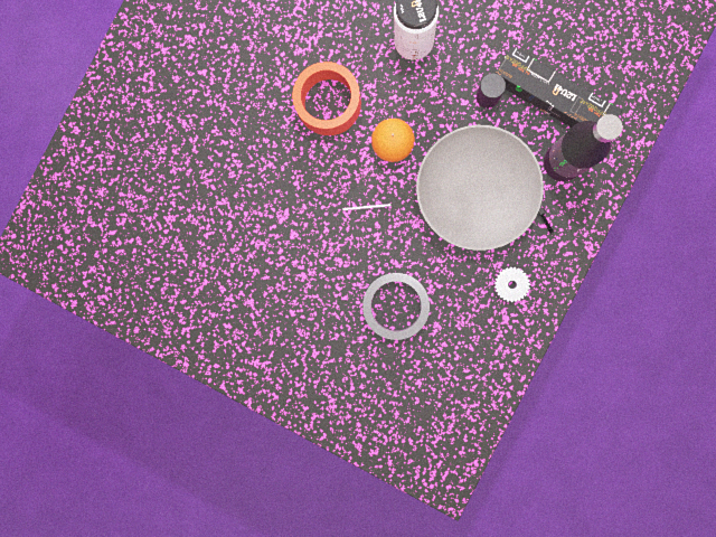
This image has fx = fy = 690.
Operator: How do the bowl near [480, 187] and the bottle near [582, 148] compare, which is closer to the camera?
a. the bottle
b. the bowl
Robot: a
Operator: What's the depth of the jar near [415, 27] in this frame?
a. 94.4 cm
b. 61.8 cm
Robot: a
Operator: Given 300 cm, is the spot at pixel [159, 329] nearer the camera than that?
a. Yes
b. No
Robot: a
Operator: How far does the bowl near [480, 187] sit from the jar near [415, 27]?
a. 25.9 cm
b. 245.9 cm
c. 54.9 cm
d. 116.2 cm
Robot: a
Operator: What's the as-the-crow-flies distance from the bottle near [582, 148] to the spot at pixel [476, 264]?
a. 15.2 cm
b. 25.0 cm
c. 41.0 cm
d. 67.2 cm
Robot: b
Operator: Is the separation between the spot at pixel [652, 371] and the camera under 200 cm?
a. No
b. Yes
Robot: b
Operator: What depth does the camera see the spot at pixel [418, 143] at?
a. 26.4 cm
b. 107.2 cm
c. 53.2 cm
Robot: b
